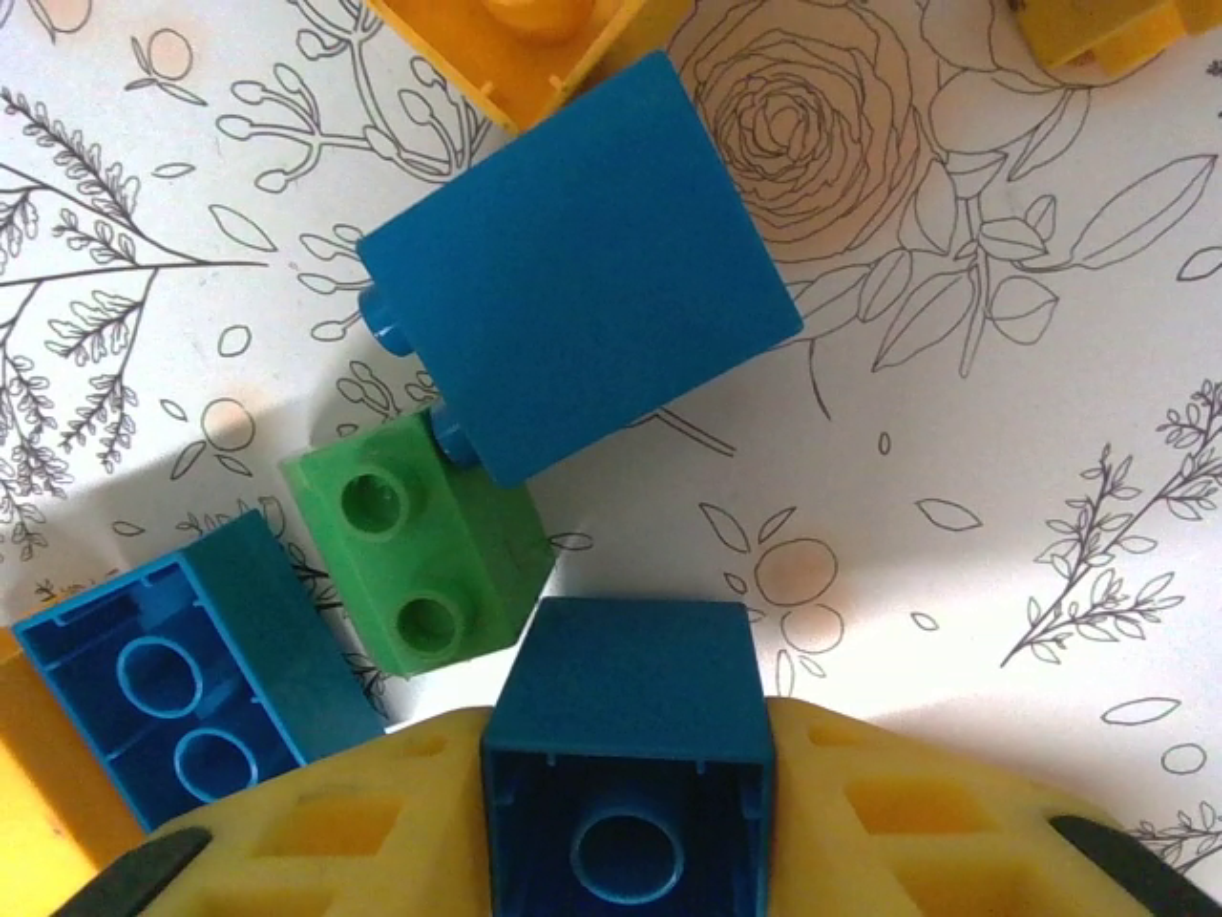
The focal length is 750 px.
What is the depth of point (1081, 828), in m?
0.061
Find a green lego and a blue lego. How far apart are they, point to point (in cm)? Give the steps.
Green lego: at (440, 558), depth ≈ 9.1 cm
Blue lego: at (625, 753), depth ≈ 7.8 cm
Offset across the image ≈ 2.9 cm
Depth offset = 9.1 - 7.8 = 1.3 cm
Straight-line distance = √(offset across the image² + depth offset²) = √(2.9² + 1.3²) = 3.2 cm
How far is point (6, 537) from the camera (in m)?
0.130
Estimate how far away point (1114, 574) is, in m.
0.112
